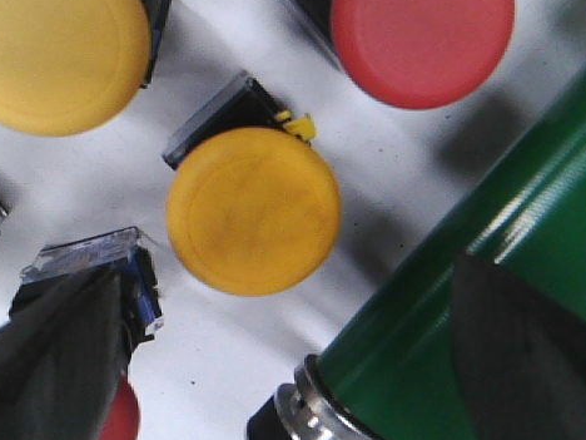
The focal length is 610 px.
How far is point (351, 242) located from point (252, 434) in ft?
0.254

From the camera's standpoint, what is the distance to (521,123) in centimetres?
21.3

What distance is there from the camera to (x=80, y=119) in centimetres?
11.9

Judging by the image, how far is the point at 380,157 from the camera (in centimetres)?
21.1

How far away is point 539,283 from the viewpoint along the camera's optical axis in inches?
6.05

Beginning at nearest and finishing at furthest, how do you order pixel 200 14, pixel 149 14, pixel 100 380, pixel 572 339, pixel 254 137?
pixel 572 339 → pixel 100 380 → pixel 254 137 → pixel 149 14 → pixel 200 14

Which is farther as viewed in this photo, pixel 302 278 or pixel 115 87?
pixel 302 278

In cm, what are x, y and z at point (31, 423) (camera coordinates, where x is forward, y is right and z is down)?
(8.1, -3.3, 2.6)

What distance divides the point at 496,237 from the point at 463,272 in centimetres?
3.4

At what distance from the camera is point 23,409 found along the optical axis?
7.8cm

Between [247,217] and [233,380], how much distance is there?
11.9cm

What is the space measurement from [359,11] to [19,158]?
126 mm

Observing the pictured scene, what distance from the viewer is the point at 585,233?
0.494 ft

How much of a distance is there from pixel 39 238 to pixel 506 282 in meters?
0.154

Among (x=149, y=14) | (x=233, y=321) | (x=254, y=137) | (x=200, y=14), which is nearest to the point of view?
(x=254, y=137)

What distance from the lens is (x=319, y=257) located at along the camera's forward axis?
13.8 cm

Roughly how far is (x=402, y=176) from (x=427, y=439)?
0.086 metres

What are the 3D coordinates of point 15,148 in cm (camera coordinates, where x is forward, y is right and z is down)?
(19.3, -8.8, -2.3)

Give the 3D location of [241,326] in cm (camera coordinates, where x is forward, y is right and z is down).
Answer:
(22.7, -1.9, 3.8)

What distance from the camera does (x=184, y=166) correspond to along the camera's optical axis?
130 millimetres

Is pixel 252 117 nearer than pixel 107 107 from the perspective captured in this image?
No

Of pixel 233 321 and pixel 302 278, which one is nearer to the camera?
pixel 302 278

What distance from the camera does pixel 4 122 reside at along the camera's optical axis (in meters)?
0.118
